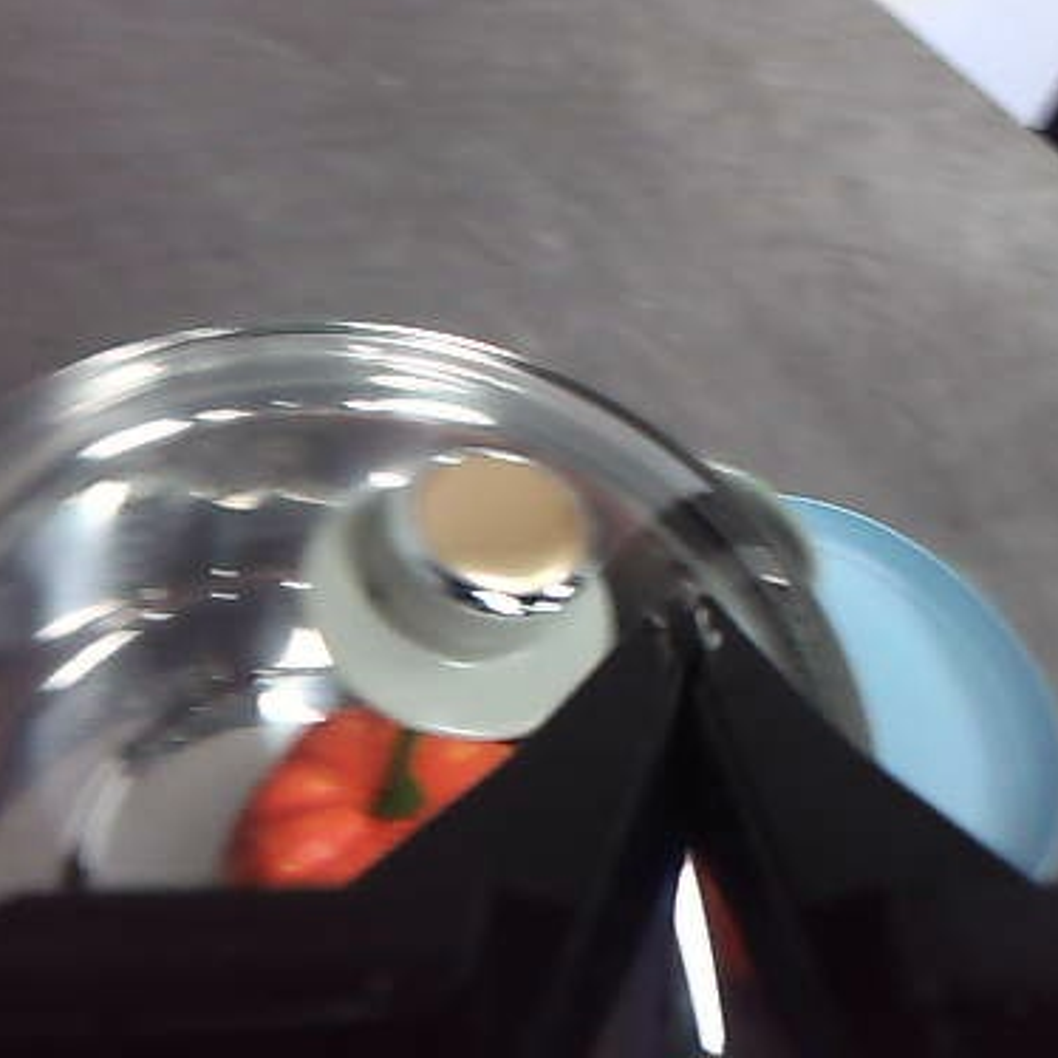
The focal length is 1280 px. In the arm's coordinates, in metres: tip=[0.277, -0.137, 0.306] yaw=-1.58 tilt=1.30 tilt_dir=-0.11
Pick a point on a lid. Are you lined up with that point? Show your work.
Lid: at (227, 536)
Going straight down, the gripper lands: below the picture
Gap right in the picture ≈ -0.070 m
Gap up in the picture ≈ 0.177 m
Picture right, in the arm's axes = (cos(yaw), sin(yaw)) = (cos(-1.58), sin(-1.58)) = (-0.009, -1.000)
Picture up, in the arm's axes = (-sin(yaw), cos(yaw)) = (1.000, -0.009)
Move = gap right · picture right + gap up · picture up = -0.070 · (-0.009, -1.000) + 0.177 · (1.000, -0.009) = (0.178, 0.068) m
New position = tip + move = (0.277, -0.137) + (0.178, 0.068) = (0.455, -0.069) m
Length of the move = √(0.178² + 0.068²) = 0.191 m
Lined up (within 0.02 m)? 0.191 ≥ 0.02, so no
